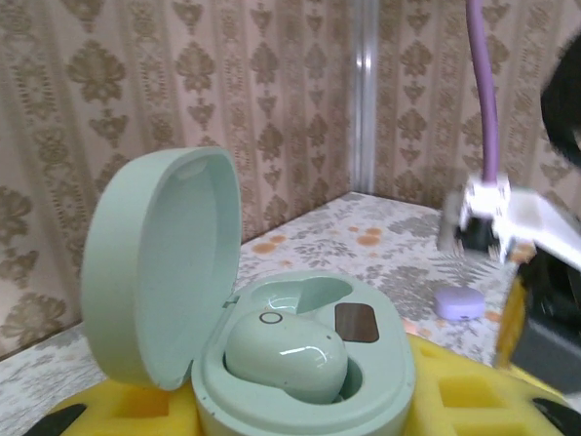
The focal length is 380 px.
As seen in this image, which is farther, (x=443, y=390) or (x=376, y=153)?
(x=376, y=153)

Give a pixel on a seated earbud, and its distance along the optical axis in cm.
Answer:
(288, 356), 6.0 cm

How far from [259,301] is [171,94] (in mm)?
510

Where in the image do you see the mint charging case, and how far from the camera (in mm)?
(305,420), 52 mm

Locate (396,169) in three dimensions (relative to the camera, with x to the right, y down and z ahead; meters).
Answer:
(0.247, -0.114, 0.882)

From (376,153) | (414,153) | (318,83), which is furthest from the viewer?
(376,153)

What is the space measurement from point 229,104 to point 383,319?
0.587 metres

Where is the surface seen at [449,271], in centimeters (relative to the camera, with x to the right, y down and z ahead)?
(23.5, 7.9, 55.1)

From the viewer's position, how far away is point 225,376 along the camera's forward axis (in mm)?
61

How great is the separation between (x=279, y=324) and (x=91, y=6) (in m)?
0.511

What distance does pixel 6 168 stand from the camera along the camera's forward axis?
0.412 meters

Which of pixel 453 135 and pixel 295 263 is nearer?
pixel 295 263

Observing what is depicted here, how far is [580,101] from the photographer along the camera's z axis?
143 mm

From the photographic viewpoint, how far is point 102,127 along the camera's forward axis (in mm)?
477

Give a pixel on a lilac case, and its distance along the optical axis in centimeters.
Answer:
(459,303), 44.1 centimeters

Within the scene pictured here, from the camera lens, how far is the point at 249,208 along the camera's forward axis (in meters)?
0.694

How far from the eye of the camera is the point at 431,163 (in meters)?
0.821

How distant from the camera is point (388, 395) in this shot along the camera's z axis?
0.056m

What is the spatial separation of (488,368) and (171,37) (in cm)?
56.3

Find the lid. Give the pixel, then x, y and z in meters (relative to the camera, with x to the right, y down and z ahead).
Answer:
[162, 268], at (-0.023, 0.009, 0.069)

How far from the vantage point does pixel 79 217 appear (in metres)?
0.477
